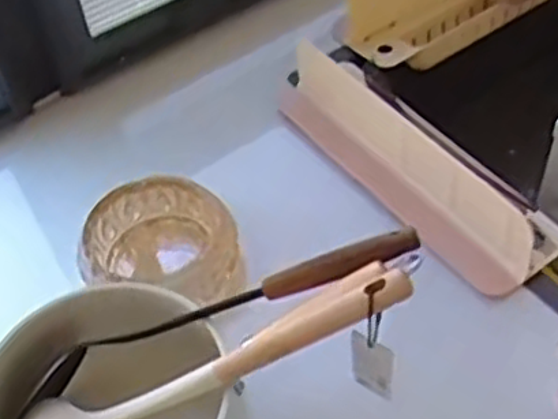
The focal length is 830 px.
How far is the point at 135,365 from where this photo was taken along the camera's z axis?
655 mm

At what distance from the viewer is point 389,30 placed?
102.7 centimetres

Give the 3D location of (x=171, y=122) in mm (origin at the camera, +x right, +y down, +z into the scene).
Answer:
(-142, -115, 1119)

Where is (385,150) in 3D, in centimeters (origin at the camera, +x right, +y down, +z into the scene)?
(11.0, -6.0, 85.7)

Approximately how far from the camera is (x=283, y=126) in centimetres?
92.0

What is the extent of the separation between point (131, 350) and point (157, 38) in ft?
1.606

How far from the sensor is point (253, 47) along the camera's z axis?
44.85 inches

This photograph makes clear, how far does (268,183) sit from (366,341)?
14.42 inches

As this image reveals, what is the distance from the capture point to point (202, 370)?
592 millimetres

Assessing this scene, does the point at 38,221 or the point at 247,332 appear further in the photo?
the point at 38,221

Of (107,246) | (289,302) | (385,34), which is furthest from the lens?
(385,34)

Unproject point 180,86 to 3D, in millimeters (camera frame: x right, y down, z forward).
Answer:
(-126, -158, 1093)

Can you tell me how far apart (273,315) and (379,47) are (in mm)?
472

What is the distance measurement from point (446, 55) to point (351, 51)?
11.8 centimetres

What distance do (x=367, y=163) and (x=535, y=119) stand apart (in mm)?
335

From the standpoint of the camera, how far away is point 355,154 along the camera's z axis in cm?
91.5

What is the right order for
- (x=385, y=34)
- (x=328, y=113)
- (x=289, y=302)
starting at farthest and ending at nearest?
(x=385, y=34) → (x=328, y=113) → (x=289, y=302)

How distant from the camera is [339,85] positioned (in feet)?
2.836

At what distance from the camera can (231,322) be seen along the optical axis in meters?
0.630

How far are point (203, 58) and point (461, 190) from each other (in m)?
0.459

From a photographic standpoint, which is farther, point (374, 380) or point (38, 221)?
point (38, 221)

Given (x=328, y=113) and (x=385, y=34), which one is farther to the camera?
(x=385, y=34)

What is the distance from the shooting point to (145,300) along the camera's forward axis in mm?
664
